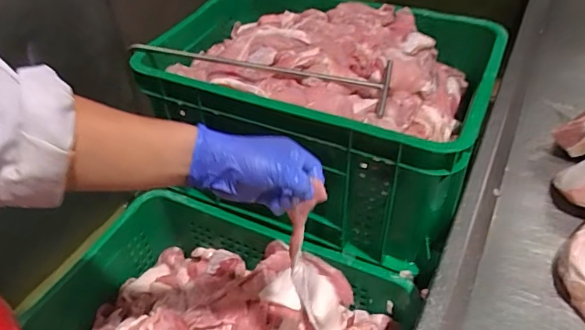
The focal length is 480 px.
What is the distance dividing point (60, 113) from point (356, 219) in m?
0.447

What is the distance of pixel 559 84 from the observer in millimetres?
1078

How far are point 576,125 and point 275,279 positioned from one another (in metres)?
0.544

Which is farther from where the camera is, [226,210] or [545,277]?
[226,210]

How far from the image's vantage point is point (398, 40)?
0.774 meters

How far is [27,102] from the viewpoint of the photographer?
16.30 inches

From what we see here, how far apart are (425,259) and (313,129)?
277 mm

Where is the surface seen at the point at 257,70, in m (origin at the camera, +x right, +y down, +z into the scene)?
(-0.054, -0.143, 0.736)

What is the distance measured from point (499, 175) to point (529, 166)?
75 millimetres

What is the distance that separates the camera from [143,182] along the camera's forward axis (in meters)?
0.490

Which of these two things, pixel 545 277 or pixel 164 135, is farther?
pixel 545 277

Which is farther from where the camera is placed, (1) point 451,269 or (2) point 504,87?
(2) point 504,87

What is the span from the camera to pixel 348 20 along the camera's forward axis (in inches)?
31.44

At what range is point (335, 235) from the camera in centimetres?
77.1

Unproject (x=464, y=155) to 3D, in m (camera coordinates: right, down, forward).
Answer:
(0.217, -0.012, 0.606)

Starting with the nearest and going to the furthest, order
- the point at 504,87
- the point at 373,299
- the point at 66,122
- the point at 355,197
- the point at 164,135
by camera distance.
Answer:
the point at 66,122 → the point at 164,135 → the point at 355,197 → the point at 373,299 → the point at 504,87

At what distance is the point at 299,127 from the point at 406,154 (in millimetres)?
145

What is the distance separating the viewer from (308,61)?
29.22 inches

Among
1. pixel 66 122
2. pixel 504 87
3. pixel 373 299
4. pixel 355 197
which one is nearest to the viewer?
pixel 66 122

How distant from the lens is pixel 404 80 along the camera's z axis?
72.7 cm

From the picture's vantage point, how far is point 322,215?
2.447ft

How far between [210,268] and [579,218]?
23.23 inches

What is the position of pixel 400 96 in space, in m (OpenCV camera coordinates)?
(0.153, -0.097, 0.688)
